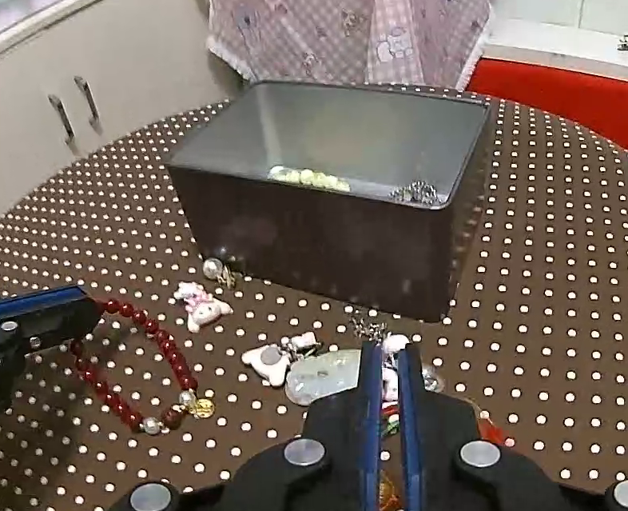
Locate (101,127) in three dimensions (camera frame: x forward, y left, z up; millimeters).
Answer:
(903, 432, 247)

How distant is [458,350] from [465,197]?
69 mm

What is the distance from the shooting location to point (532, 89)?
1.229 m

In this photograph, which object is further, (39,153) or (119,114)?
(119,114)

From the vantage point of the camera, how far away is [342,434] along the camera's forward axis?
81mm

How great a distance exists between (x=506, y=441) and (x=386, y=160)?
17.5cm

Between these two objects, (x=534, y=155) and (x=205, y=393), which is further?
(x=534, y=155)

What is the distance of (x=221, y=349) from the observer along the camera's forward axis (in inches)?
9.16

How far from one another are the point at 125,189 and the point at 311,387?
227mm

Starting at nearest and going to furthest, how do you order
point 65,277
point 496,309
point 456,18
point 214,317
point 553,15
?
point 496,309, point 214,317, point 65,277, point 456,18, point 553,15

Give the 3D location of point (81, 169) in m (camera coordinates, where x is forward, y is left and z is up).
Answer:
(0.385, 0.201, 0.070)

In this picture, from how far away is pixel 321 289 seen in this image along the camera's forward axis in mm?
243

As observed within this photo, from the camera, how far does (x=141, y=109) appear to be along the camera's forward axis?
3.221ft

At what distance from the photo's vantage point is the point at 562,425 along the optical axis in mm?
174

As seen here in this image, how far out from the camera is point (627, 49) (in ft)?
3.796

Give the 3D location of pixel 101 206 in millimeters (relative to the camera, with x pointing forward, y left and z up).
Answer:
(339, 157, 34)

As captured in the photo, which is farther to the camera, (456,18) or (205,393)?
(456,18)

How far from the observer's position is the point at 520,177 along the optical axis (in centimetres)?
29.1

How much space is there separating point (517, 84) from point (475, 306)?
1232mm

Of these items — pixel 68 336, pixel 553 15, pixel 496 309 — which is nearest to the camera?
pixel 68 336

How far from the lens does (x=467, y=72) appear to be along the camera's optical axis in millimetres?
1256

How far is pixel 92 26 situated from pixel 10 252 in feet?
2.236

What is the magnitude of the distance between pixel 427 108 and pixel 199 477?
21.1cm
